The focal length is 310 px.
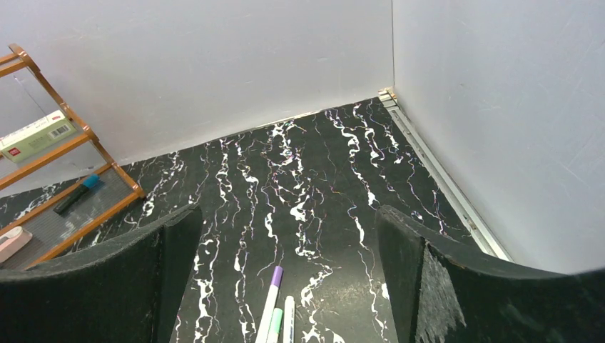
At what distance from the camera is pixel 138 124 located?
725 mm

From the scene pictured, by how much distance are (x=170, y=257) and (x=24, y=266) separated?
2.165 ft

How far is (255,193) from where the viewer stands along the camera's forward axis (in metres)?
0.587

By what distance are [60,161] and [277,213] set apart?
58.8cm

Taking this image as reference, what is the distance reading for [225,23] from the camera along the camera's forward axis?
618mm

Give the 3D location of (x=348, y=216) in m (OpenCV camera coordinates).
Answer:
(0.074, 0.067, 0.503)

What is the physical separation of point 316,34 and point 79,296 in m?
0.677

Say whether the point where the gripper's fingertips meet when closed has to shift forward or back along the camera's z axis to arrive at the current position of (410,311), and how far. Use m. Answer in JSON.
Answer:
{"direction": "back", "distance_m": 0.046}

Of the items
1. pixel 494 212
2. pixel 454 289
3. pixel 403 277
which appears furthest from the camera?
pixel 494 212

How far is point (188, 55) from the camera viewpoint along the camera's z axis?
0.645 m

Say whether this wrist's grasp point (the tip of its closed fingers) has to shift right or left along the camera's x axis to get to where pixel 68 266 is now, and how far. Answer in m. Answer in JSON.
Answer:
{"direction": "left", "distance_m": 0.049}

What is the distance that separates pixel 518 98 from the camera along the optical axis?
1.107 ft

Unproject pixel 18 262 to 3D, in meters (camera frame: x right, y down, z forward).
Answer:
(-0.530, 0.163, 0.570)

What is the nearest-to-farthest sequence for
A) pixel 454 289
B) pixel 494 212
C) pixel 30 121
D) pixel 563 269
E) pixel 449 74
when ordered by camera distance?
pixel 454 289 → pixel 563 269 → pixel 494 212 → pixel 449 74 → pixel 30 121

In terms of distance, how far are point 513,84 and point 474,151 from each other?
12.6cm

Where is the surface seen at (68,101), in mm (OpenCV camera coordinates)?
(-511, -160, 667)

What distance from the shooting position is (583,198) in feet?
0.938

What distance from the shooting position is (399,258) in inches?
4.47

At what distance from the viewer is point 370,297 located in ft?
1.316

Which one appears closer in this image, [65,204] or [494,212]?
[494,212]

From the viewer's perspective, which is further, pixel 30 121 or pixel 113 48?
pixel 30 121

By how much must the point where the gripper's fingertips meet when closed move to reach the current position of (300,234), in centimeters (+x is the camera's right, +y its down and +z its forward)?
(0.4, 7.7, 34.7)

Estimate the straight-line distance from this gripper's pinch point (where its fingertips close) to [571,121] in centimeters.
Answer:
29.3

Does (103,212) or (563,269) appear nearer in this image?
(563,269)

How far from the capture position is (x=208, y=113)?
28.87 inches

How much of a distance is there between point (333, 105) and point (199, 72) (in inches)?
12.40

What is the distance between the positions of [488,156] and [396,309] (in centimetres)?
37.6
